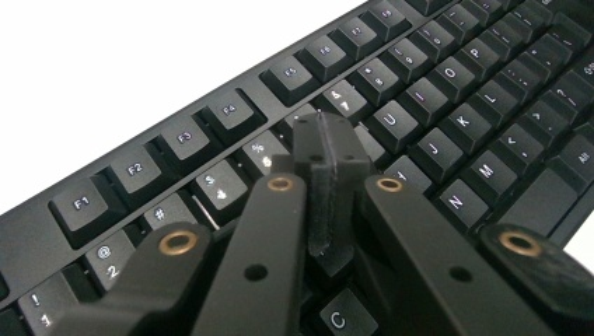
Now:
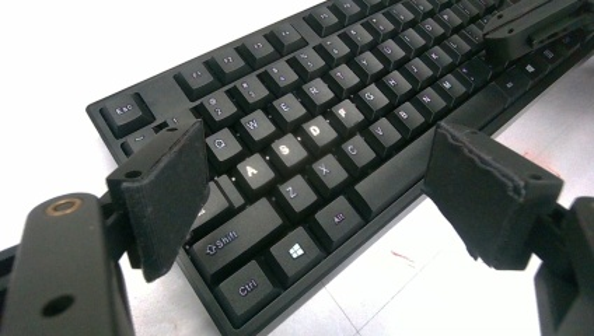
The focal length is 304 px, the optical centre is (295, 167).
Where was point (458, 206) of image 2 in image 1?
on the gripper
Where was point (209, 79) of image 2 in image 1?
[101, 209]
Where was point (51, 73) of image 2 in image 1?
out of view
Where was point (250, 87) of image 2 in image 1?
[167, 216]
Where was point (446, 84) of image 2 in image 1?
[482, 170]
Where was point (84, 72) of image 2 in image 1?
out of view
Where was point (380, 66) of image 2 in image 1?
[378, 150]
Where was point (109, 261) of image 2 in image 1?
on the gripper
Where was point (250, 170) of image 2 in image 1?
out of view
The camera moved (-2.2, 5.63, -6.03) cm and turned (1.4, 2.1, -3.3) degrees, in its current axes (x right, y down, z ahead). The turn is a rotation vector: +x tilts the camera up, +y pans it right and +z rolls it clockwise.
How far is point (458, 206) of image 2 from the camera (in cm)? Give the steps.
In image 1: it moves with the camera, so can't triangulate
Depth ≈ 8.8 cm
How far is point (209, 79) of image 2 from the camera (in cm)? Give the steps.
In image 1: (101, 209)
Lens distortion: small
With the camera's turn undone = (101, 209) rotated by (-1.4, -2.1, 3.3) degrees = (82, 206)
Shift in x = 82 − 209 = -127 px
Pixels from centre = 82 − 295 = -213 px
Depth = (focal length × move right − pixels from centre × move ahead) / shift = (304 × (-2.2) − (-213) × (-6.03)) / (-127) = (-668.8 − 1284.39) / (-127) = -1953.19 / (-127) = 15.4 cm
